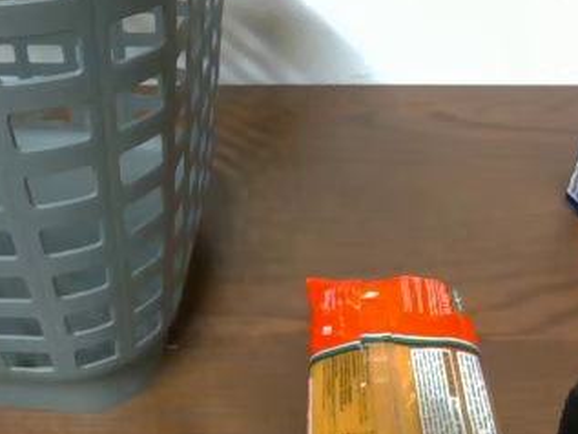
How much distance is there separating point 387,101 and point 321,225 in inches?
8.64

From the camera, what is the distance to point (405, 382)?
26.6cm

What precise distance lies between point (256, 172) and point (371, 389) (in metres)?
0.242

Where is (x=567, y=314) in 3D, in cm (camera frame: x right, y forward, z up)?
(15.9, 35.2, -5.6)

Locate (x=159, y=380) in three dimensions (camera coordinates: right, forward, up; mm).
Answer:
(-67, 302, -84)

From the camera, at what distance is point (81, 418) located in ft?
0.921

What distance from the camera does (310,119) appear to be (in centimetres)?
55.0

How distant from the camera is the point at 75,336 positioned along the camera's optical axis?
0.234 m

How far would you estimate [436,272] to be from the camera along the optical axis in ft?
1.242

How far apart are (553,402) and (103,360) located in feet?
0.716

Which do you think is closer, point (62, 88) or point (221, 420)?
point (62, 88)

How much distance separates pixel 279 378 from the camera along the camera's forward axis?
30.6 cm

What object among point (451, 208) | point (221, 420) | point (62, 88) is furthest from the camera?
point (451, 208)

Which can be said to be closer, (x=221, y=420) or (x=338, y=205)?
(x=221, y=420)

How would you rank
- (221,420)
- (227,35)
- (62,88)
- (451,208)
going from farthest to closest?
(227,35) > (451,208) > (221,420) > (62,88)

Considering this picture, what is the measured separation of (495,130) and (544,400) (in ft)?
0.966

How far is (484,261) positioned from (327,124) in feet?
0.693

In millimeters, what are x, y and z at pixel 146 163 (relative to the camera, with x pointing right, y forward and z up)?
(-54, 220, 20)

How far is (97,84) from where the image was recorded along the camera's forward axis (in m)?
0.169

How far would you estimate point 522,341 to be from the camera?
333mm

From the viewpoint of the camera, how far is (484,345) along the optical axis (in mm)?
330

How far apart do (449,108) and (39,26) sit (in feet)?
1.577

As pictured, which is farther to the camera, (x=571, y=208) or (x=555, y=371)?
(x=571, y=208)
